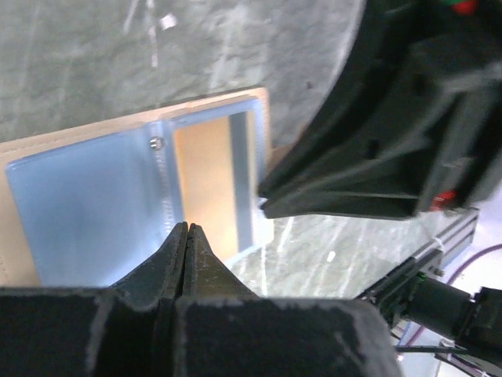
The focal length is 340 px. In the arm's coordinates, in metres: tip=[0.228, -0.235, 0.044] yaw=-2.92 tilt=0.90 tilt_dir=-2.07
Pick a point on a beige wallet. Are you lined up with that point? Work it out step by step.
Beige wallet: pixel (203, 152)
Going straight down, the gripper lands at: (150, 211)
Error right in the image ≈ 0.033 m
Error up in the image ≈ 0.027 m
Image right, in the arm's axes = (cos(yaw), sin(yaw)) = (cos(-2.92), sin(-2.92)) = (-0.976, -0.220)
Image up, in the arm's axes = (-sin(yaw), cos(yaw)) = (0.220, -0.976)
Move = error right × image right + error up × image up = 0.033 × (-0.976, -0.220) + 0.027 × (0.220, -0.976) = (-0.026, -0.034) m
Target = tip + move = (0.228, -0.235) + (-0.026, -0.034) = (0.202, -0.269) m
Length of the move = √((-0.026)² + (-0.034)²) = 0.043 m
Lined up (within 0.02 m)? 0.043 ≥ 0.02, so no
